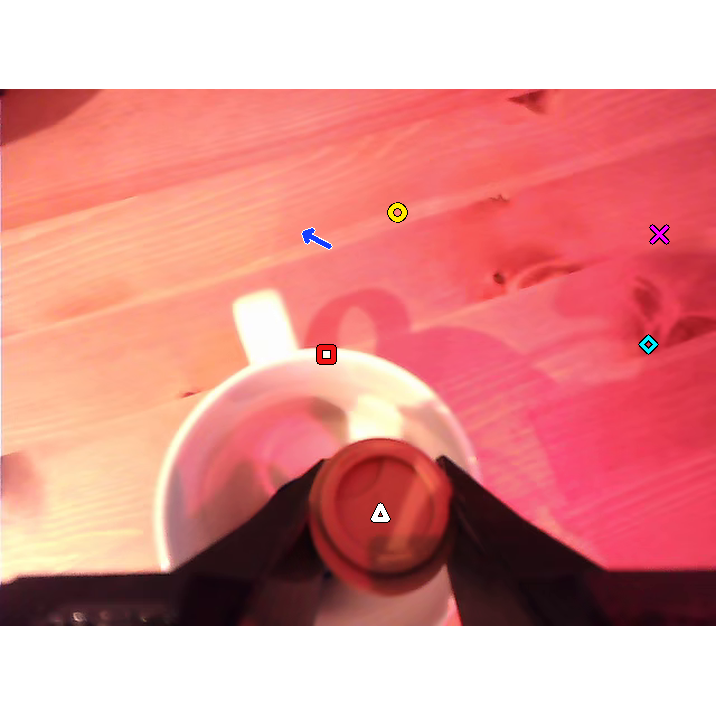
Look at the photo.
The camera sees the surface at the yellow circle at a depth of 23.4 centimeters.
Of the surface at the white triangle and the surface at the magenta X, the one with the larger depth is the surface at the magenta X.
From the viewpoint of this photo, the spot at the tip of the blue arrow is 22.8 centimeters away.
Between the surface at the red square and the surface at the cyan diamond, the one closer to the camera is the surface at the red square.
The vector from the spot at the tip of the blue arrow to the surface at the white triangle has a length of 16.0 centimeters.
